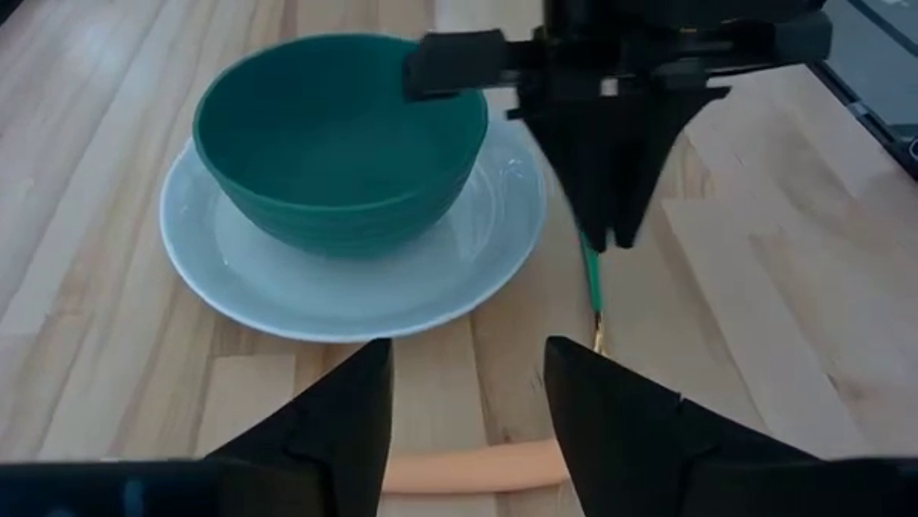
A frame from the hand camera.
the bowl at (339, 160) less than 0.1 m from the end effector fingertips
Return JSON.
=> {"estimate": false}
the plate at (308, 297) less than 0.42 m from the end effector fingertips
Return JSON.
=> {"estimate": true}
